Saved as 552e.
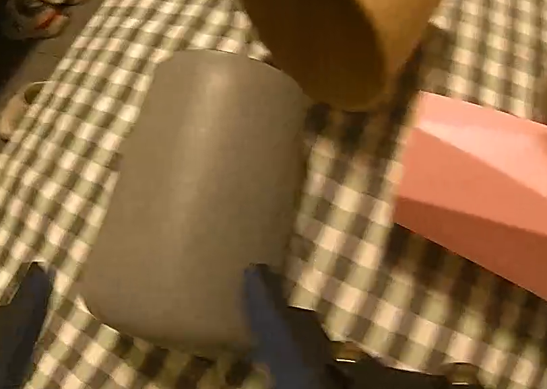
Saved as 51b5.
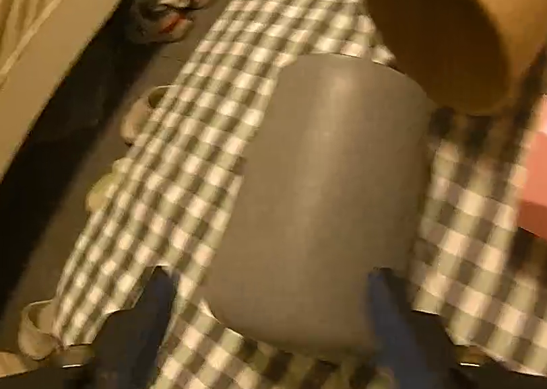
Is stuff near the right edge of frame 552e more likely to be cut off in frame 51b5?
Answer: Yes
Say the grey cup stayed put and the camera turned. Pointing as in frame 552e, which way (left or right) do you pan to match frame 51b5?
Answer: Left
